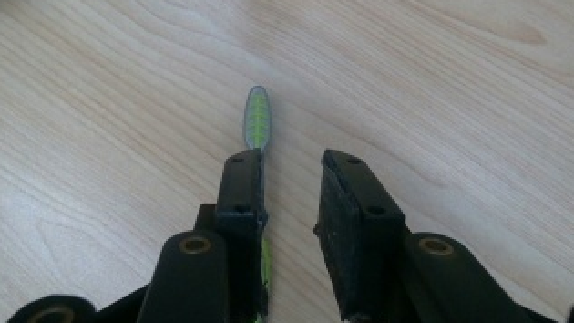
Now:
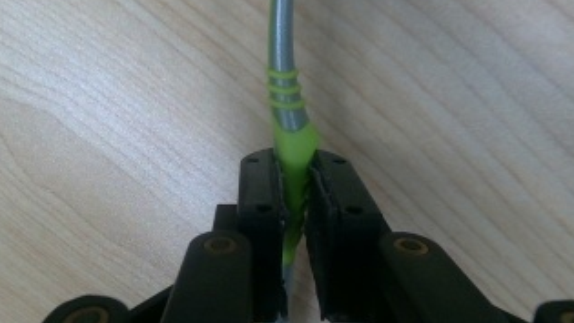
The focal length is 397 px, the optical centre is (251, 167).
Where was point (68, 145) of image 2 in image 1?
[96, 253]
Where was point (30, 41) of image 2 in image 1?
[79, 186]
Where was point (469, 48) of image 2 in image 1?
hidden
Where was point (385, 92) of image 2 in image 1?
[304, 210]
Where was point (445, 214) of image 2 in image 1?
hidden
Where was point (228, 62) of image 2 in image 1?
[206, 196]
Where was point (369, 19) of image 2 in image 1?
[290, 167]
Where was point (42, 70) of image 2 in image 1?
[85, 204]
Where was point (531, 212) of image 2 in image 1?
hidden
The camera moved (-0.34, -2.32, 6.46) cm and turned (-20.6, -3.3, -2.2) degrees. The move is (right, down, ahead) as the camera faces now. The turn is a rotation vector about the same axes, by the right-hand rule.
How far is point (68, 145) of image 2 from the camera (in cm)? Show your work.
Same point in image 1: (96, 253)
Lens distortion: small
With the camera's turn undone = (96, 253) rotated by (20.6, 3.3, 2.2) degrees = (123, 103)
Disparity in x = 123 − 68 = 55 px
Pixels from centre = 123 − 251 = -128 px
Depth = (focal length × move right − pixels from centre × move ahead) / disparity = (397 × (-0.34) − (-128) × 6.46) / 55 = (-134.98 − (-826.88)) / 55 = 691.9 / 55 = 12.6 cm
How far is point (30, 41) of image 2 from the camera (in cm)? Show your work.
Same point in image 1: (79, 186)
Lens distortion: small
With the camera's turn undone = (79, 186) rotated by (20.6, 3.3, 2.2) degrees = (100, 34)
Disparity in x = 100 − 30 = 70 px
Pixels from centre = 100 − 251 = -151 px
Depth = (focal length × move right − pixels from centre × move ahead) / disparity = (397 × (-0.34) − (-151) × 6.46) / 70 = (-134.98 − (-975.46)) / 70 = 840.48 / 70 = 12.0 cm
